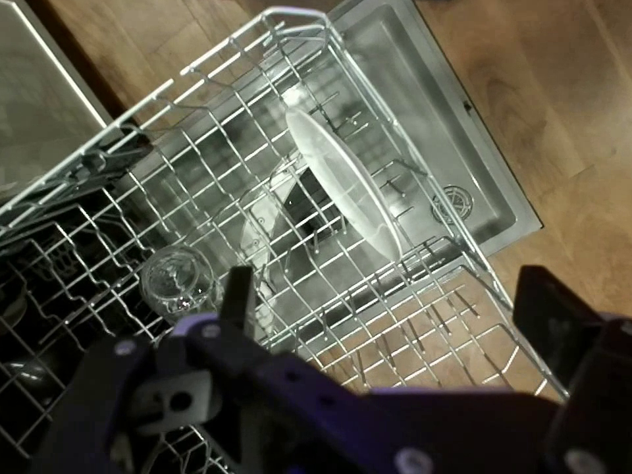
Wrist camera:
> What distance is the spot at pixel (386, 24) from the camera at?
903 millimetres
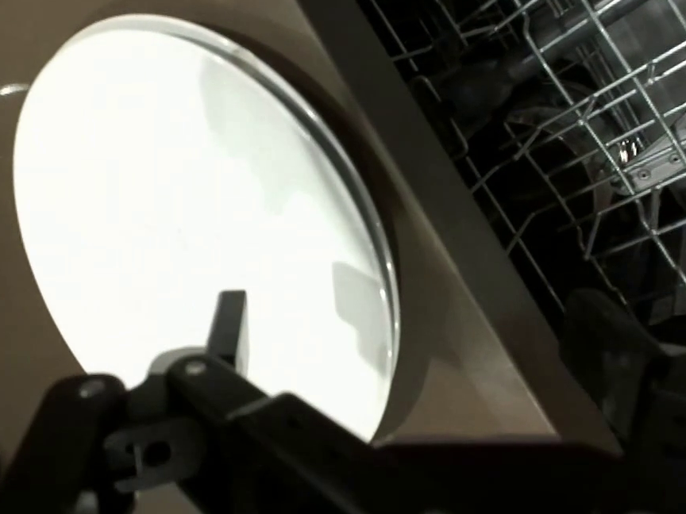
> What distance is the white plate located at (170, 192) from the camera at?
224 millimetres
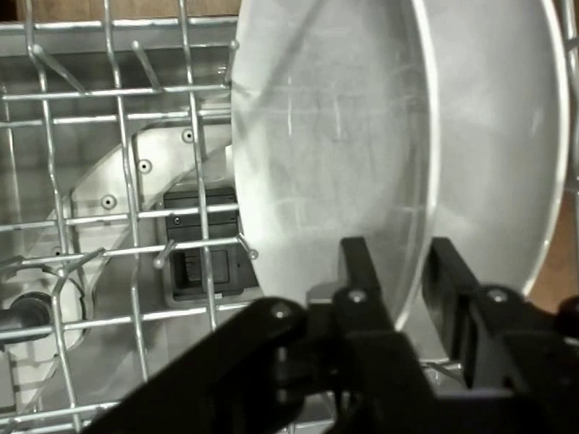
> What distance is the spot at pixel (168, 183) from the camera at?
346 millimetres
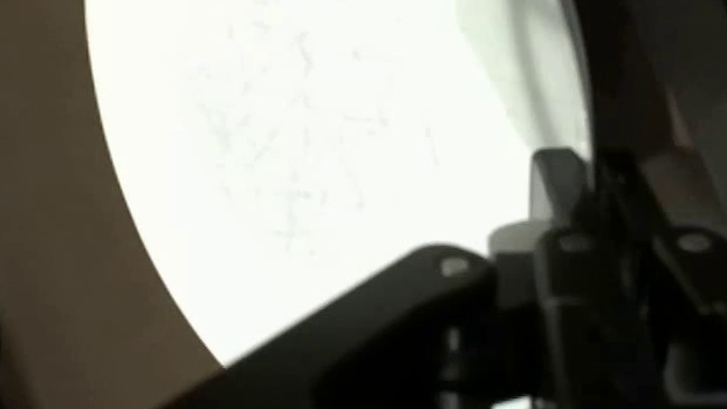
> What distance is the plate located at (302, 11) from the camera at?
230 millimetres
